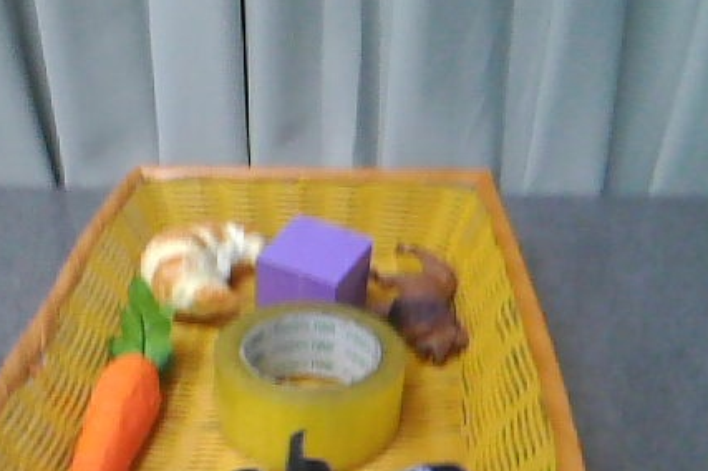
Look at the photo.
Looking at the picture, what's the actual width of the purple block at (317, 259)?
2.9 inches
Which of the toy carrot at (126, 395) and the purple block at (317, 259) is at the front, depth-wise?
the toy carrot
What's the camera's distance to the yellow basket at (488, 412)?
18.3 inches
the depth at the yellow tape roll at (347, 357)?
19.9 inches
